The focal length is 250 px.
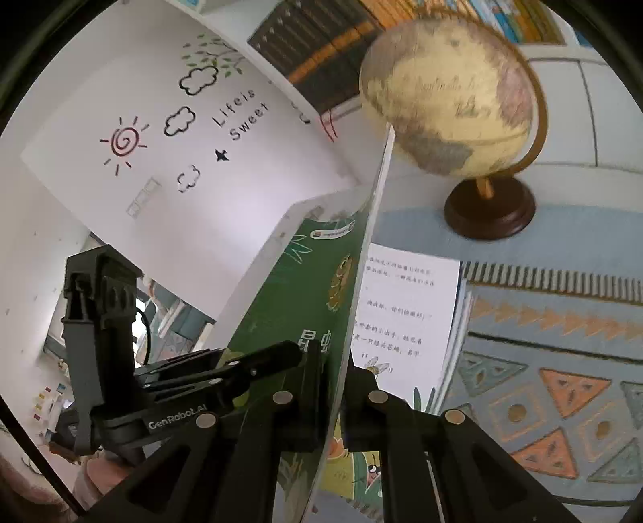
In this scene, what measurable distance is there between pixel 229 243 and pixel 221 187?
0.362m

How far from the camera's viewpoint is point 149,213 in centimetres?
110.4

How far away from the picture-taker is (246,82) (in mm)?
1293

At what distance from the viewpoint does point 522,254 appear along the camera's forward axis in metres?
0.217

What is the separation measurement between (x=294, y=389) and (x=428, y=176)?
1.476 feet

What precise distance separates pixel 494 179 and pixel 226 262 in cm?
146.0

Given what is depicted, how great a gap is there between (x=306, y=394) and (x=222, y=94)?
188.7 cm

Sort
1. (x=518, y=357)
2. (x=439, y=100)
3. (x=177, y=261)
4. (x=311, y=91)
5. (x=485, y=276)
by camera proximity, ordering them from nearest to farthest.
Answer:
1. (x=439, y=100)
2. (x=518, y=357)
3. (x=485, y=276)
4. (x=311, y=91)
5. (x=177, y=261)

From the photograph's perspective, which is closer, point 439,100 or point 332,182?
point 439,100

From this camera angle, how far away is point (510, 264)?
0.224 m

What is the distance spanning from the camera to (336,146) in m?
0.466

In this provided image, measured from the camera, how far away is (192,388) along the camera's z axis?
4.27 inches

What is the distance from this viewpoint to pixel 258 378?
145mm

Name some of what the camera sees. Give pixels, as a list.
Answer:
- patterned mat [543,362]

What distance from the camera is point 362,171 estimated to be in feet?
1.649

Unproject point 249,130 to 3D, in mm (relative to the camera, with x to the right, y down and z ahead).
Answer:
(-513, -1062, 1402)

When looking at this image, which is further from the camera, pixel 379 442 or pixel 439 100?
pixel 439 100

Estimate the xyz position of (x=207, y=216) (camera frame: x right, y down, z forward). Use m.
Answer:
(-0.704, -0.416, 1.338)
